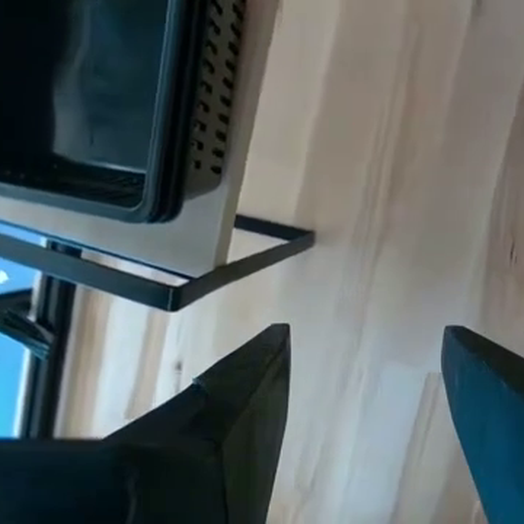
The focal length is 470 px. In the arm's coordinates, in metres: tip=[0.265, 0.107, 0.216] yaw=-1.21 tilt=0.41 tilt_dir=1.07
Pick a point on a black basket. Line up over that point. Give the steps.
Black basket: pixel (37, 88)
Where the gripper would land: (439, 280)
Offset right in the image ≈ -0.176 m
Offset up in the image ≈ 0.101 m
Image right, in the arm's axes = (cos(yaw), sin(yaw)) = (cos(-1.21), sin(-1.21)) = (0.353, -0.936)
Image up, in the arm's axes = (-sin(yaw), cos(yaw)) = (0.936, 0.353)
Move = offset right × image right + offset up × image up = -0.176 × (0.353, -0.936) + 0.101 × (0.936, 0.353) = (0.032, 0.200) m
New position = tip + move = (0.265, 0.107) + (0.032, 0.200) = (0.297, 0.307) m
Length of the move = √(0.032² + 0.200²) = 0.203 m
Lined up before moving (within 0.02 m)? 0.203 ≥ 0.02, so no
